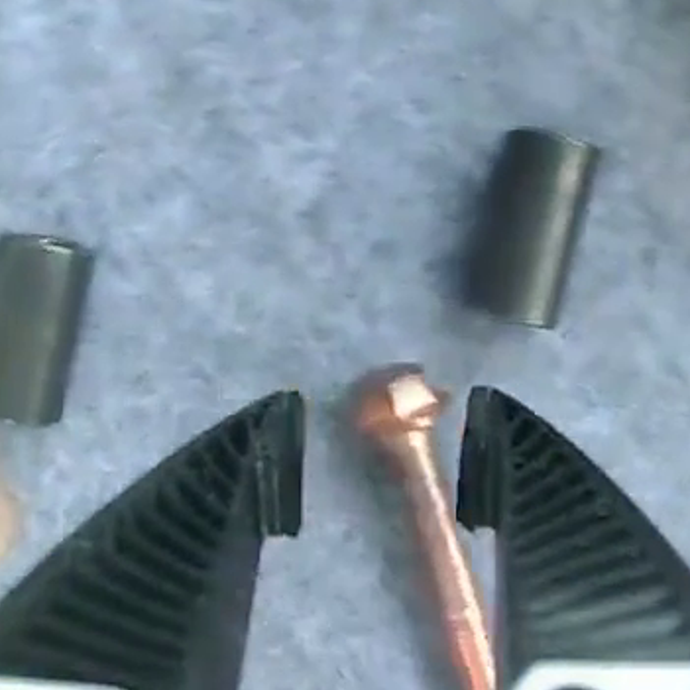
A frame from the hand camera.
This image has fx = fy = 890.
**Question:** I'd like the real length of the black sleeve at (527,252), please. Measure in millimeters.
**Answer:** Approx. 36 mm.

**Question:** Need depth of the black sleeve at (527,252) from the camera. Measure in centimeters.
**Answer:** Approx. 16.6 cm.

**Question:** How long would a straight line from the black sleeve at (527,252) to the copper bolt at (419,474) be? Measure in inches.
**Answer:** Approx. 1.9 in.

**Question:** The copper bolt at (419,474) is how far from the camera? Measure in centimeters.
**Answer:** Approx. 17.2 cm.

